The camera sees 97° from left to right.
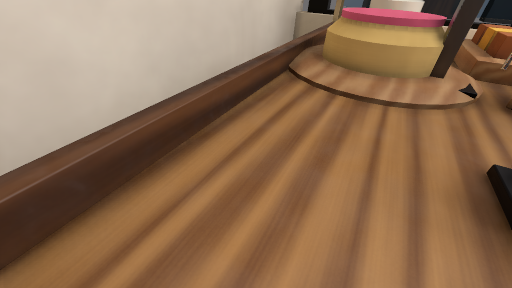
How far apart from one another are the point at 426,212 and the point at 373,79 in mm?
308

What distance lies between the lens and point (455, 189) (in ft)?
0.802

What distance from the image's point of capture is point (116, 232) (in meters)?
0.187

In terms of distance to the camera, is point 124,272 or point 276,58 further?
point 276,58

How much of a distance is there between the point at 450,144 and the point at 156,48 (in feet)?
1.914

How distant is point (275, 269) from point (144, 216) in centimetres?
12.1

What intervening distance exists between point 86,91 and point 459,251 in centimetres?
56.6

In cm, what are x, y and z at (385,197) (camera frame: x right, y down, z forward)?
(13.2, 5.4, 23.1)

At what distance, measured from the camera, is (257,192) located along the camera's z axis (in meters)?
0.229

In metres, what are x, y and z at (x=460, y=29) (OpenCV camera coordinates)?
(0.380, -0.213, 0.422)

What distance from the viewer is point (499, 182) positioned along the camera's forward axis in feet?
0.787

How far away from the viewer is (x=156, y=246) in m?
0.179

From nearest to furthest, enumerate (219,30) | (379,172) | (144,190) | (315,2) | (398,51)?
(144,190) → (379,172) → (398,51) → (219,30) → (315,2)

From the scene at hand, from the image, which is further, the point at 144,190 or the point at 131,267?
the point at 144,190

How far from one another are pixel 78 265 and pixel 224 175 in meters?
0.136

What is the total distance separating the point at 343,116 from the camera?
37.0cm

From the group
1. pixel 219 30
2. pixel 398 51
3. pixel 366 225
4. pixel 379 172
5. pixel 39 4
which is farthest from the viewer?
pixel 219 30

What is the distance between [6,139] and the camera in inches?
13.51

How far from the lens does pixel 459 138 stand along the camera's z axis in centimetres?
32.9

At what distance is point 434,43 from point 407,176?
0.335m

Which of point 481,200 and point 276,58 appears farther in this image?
point 276,58

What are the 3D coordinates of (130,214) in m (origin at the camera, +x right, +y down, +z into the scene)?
(-0.112, 0.063, 0.202)

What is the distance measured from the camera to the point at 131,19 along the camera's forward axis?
0.452m
